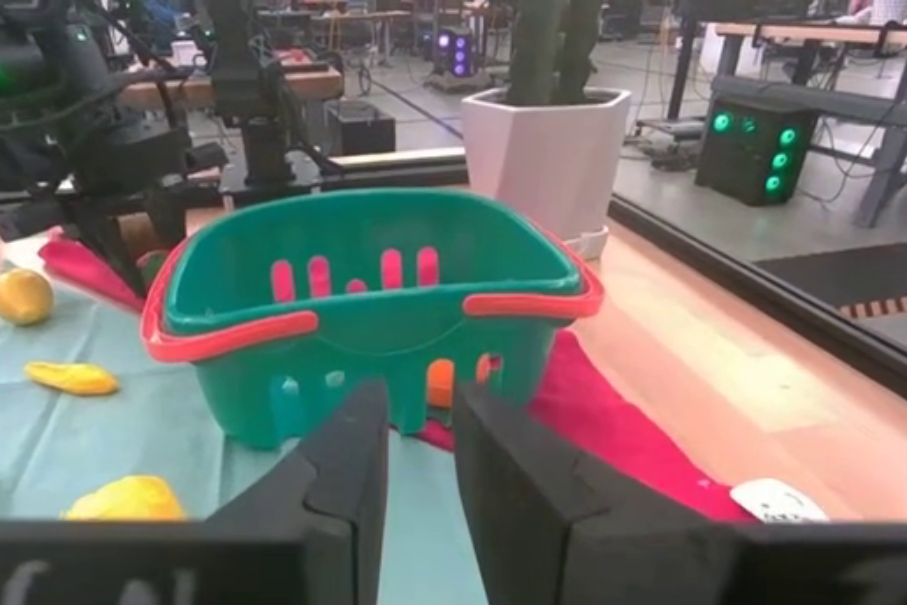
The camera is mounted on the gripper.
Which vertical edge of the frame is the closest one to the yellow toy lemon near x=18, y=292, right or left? left
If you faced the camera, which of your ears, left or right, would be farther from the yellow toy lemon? left
